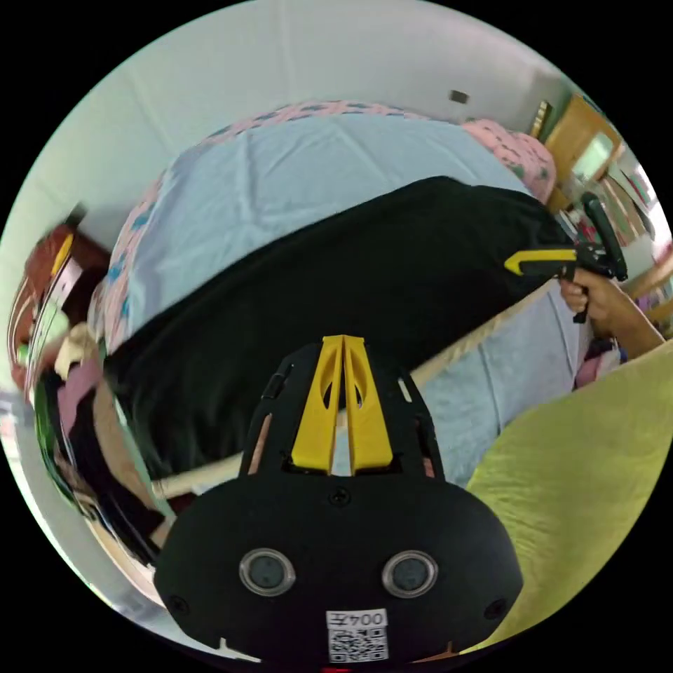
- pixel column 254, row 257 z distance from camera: 322 millimeters
